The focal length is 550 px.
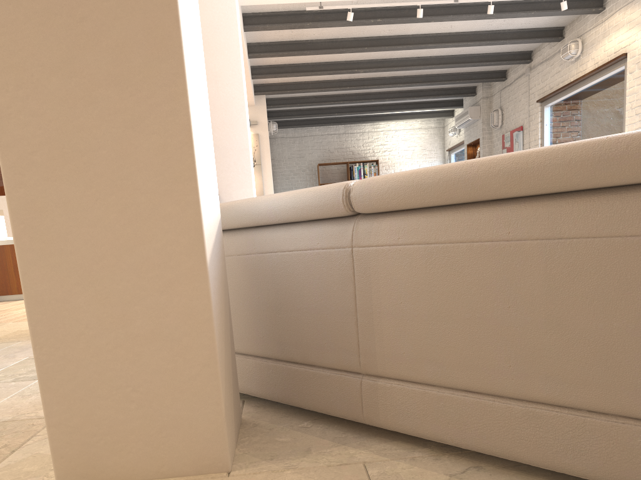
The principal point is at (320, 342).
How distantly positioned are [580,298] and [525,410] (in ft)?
0.92

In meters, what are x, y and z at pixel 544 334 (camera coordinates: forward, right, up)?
(1.15, 0.47, 0.02)

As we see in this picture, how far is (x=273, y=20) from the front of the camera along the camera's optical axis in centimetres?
597

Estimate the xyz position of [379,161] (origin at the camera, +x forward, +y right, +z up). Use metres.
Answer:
(12.23, 1.33, 4.04)

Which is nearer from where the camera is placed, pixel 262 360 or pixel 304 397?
pixel 304 397

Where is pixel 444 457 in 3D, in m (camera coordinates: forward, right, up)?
(1.43, 0.32, -0.30)

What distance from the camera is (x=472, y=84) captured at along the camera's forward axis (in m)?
9.55

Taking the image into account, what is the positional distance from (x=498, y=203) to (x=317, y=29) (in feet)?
20.7

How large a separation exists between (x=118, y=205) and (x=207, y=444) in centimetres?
63

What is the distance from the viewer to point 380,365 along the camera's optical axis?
1.50 meters

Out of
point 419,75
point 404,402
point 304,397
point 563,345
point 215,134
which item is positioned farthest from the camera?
point 419,75

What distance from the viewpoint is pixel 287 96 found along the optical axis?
942 cm

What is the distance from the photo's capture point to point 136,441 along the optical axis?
1398 mm

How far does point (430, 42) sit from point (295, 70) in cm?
193

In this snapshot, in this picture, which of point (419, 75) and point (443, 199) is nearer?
point (443, 199)

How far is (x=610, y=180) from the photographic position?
3.31 ft

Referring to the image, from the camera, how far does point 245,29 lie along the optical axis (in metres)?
5.98

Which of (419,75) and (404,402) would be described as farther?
(419,75)

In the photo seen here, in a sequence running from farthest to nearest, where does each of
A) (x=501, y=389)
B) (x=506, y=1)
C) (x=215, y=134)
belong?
(x=506, y=1) → (x=215, y=134) → (x=501, y=389)

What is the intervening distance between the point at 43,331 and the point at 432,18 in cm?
623

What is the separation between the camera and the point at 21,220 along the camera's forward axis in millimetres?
1282

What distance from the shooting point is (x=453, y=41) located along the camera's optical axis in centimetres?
700

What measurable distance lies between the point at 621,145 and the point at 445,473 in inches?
31.4
